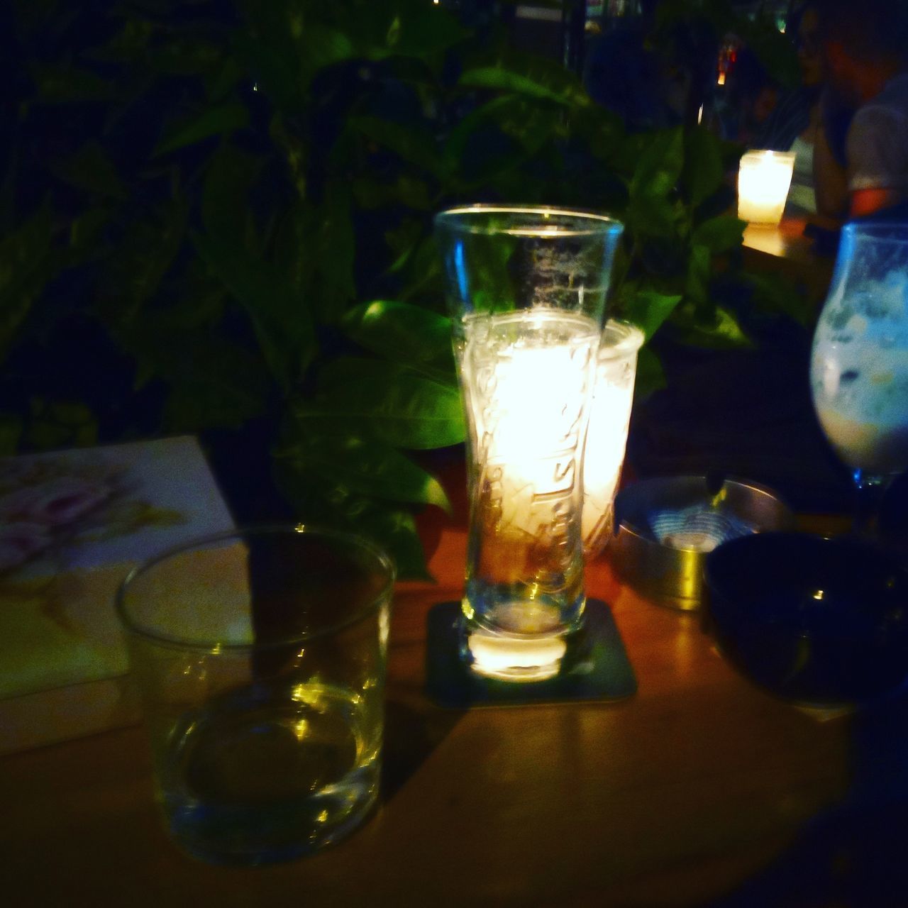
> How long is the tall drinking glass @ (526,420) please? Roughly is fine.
~0.18 meters
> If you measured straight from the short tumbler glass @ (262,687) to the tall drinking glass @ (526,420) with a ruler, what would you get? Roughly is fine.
~0.14 meters
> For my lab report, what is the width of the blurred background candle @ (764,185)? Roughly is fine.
~0.06 meters
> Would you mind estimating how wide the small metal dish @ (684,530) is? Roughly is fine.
~0.08 meters
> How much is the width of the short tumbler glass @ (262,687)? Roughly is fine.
~0.08 meters
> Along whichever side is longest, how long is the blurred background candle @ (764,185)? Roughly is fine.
~0.09 meters
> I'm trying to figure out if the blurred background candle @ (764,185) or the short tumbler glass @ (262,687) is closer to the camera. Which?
The short tumbler glass
